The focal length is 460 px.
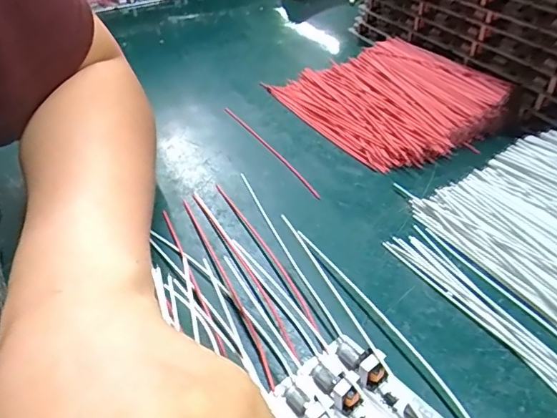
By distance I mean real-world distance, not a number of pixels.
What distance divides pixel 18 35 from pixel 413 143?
240 mm

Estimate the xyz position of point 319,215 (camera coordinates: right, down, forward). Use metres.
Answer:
(0.024, 0.004, 0.278)

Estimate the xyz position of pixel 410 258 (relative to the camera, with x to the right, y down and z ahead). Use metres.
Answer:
(0.070, 0.026, 0.247)

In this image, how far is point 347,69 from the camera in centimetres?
40.4

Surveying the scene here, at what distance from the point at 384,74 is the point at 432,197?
0.483 feet

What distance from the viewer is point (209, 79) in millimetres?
421

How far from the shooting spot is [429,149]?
316 millimetres

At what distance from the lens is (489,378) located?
0.19m

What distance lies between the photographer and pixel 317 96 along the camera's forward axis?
38.3cm

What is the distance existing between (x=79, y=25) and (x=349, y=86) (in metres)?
0.21

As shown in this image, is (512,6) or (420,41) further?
(420,41)

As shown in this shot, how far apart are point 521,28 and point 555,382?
0.824 feet

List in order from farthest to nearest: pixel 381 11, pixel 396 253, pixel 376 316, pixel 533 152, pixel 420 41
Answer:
pixel 381 11 → pixel 420 41 → pixel 533 152 → pixel 396 253 → pixel 376 316

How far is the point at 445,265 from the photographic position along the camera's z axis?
0.24 m

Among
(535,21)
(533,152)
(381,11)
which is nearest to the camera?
(533,152)

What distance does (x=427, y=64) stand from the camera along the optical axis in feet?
1.24

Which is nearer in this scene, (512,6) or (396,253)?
(396,253)

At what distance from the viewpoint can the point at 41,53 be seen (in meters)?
0.22

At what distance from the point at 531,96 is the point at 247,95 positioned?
8.72 inches

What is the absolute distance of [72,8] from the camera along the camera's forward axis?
242 millimetres

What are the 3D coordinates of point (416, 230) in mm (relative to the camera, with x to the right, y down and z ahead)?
(78, 12, 262)

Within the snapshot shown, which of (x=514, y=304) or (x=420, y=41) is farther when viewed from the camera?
(x=420, y=41)

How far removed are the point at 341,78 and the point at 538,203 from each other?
197 mm
